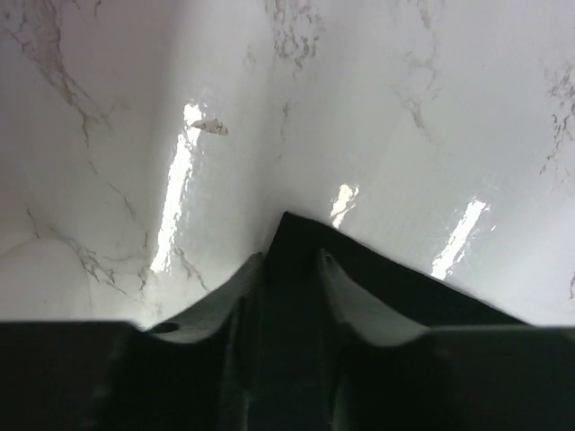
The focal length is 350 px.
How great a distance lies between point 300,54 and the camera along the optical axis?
4.72 inches

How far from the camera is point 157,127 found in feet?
0.416

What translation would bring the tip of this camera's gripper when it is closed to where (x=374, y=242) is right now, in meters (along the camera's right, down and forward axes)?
(0.037, -0.008, 0.001)

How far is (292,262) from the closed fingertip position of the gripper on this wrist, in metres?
0.003

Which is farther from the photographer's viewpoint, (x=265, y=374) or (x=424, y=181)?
(x=265, y=374)

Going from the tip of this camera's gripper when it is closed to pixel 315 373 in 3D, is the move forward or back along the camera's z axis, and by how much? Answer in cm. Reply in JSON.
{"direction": "forward", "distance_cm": 2.5}

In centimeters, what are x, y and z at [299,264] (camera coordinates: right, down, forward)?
(0.3, 2.0, 15.1)

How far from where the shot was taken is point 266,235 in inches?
5.76

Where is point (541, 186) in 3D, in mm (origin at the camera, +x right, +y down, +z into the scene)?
(103, -13, 144)

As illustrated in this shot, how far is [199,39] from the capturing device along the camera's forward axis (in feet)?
0.381

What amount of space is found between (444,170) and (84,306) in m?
0.159

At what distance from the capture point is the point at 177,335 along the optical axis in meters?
0.067

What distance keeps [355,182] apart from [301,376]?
0.101 m

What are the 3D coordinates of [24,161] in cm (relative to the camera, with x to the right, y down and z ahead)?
(-9.9, -2.1, 12.8)

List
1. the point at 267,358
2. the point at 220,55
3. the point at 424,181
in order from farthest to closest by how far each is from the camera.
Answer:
the point at 267,358 → the point at 424,181 → the point at 220,55

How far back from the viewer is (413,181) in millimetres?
140

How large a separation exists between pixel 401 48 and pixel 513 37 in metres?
0.040

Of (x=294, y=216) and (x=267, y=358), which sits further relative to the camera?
(x=267, y=358)

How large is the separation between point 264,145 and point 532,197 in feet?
0.372

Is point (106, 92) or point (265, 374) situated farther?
point (265, 374)

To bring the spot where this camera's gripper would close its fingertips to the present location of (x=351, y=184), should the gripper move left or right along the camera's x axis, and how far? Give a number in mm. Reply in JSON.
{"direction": "right", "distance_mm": 25}

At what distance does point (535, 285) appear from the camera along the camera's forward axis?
165 mm

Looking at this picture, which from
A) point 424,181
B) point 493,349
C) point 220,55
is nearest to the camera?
point 493,349

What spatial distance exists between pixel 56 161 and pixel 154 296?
0.220ft

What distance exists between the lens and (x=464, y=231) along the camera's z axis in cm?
15.1

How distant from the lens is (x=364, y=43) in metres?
0.120

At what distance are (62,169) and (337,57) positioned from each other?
108 millimetres
